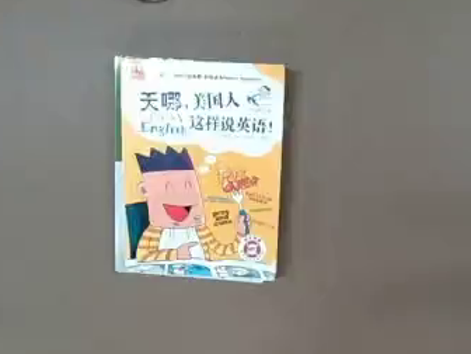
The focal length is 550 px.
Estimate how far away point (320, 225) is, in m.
0.633
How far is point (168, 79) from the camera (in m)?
0.579
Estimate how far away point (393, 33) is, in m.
0.585
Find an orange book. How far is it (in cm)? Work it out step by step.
Pixel: (199, 169)
Edges: (191, 277), (201, 62)
Span in pixels = √((201 - 191)² + (277 - 62)²) = 215 px
Actual span ≈ 23.6 cm
Depth = focal length · actual span / span in pixels = 550 · 23.6 / 215 = 60.4 cm
